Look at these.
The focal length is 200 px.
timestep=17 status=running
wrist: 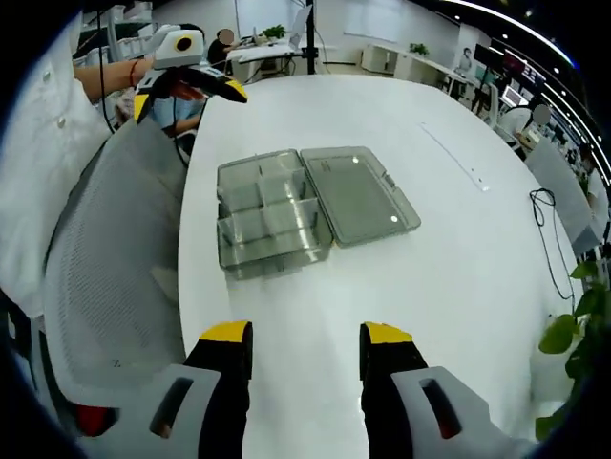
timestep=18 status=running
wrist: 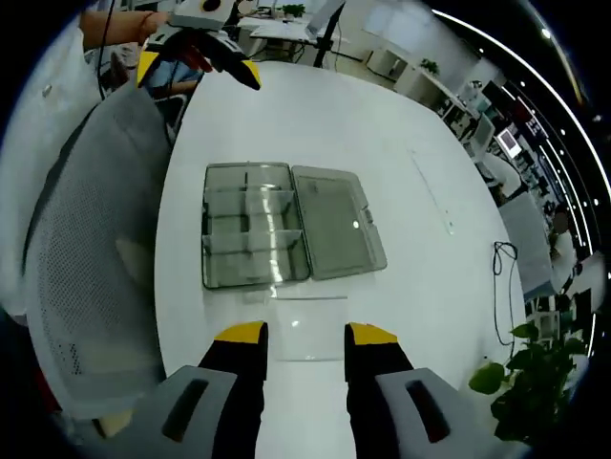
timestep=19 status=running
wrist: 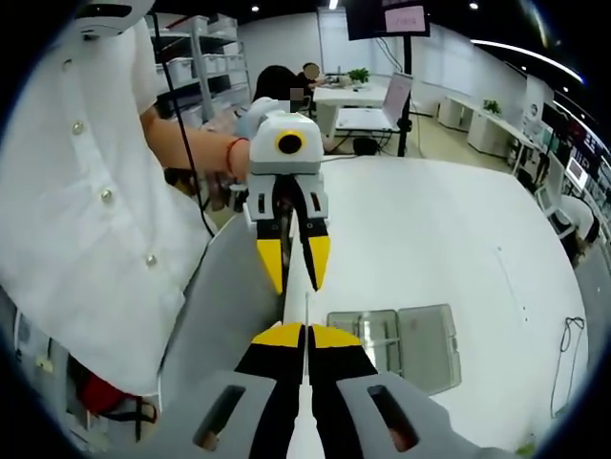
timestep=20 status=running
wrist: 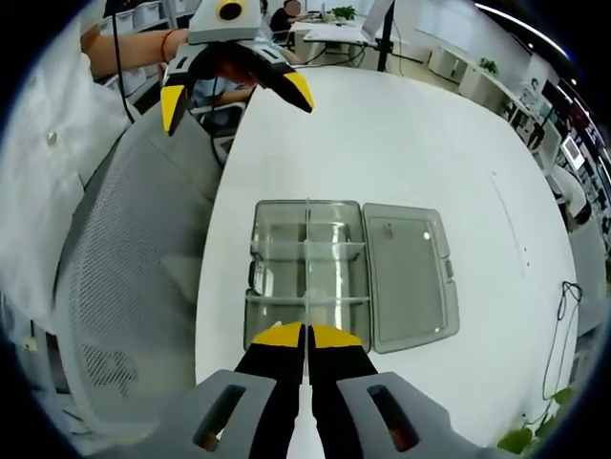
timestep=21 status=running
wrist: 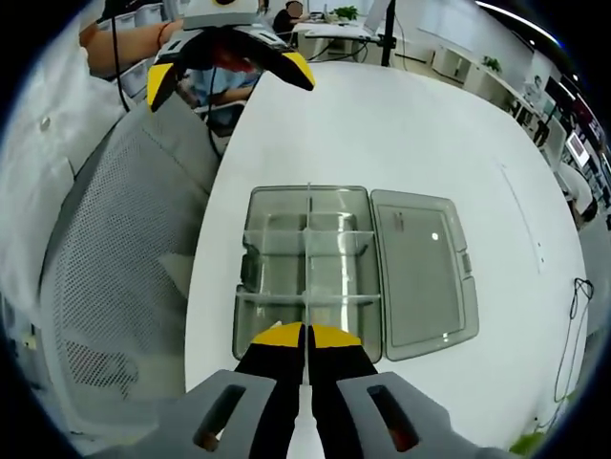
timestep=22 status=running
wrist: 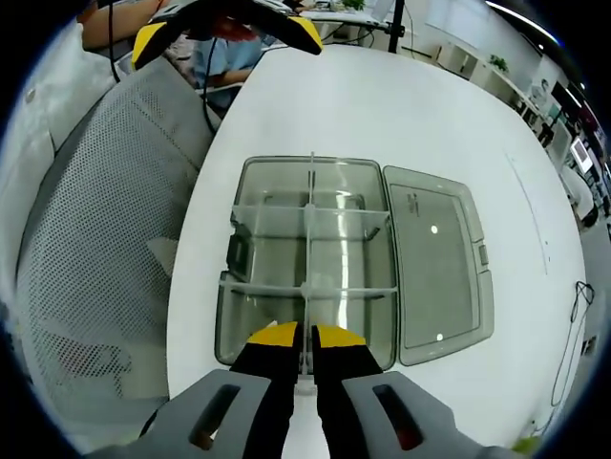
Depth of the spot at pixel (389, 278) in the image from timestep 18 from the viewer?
295 mm.
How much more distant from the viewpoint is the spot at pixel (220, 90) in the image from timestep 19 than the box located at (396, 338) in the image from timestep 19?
1874 mm.
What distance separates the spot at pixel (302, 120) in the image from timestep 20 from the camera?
355 mm.
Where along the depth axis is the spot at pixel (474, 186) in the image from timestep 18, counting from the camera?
579 mm.
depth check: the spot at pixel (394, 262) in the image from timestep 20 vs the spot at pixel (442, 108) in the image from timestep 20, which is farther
The spot at pixel (442, 108) in the image from timestep 20.
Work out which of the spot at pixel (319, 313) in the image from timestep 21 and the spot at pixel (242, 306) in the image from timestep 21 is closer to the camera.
The spot at pixel (242, 306) in the image from timestep 21.
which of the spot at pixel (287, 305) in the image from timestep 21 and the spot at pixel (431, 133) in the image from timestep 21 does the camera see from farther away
The spot at pixel (431, 133) in the image from timestep 21.
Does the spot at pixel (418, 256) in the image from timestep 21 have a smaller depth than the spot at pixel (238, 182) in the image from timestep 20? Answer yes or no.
Yes.
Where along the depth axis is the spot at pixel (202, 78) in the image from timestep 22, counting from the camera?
623 mm.
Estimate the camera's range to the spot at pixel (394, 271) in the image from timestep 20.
204 mm.
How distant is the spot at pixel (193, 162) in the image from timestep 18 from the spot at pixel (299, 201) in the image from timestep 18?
196 mm.
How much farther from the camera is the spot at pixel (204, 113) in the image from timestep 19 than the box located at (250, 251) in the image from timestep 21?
1453 mm.
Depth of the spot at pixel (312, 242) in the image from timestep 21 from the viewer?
185 mm.
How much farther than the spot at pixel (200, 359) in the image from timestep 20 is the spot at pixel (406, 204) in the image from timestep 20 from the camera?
88 mm.
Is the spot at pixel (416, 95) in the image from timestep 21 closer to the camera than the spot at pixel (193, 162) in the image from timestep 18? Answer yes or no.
No.
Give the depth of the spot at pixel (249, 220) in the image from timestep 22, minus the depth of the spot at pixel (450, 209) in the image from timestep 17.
-124 mm.
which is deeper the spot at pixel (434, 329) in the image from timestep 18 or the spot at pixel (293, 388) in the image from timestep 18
The spot at pixel (434, 329) in the image from timestep 18.
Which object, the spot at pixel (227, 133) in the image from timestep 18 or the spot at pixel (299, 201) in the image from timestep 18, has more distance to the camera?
The spot at pixel (227, 133) in the image from timestep 18.
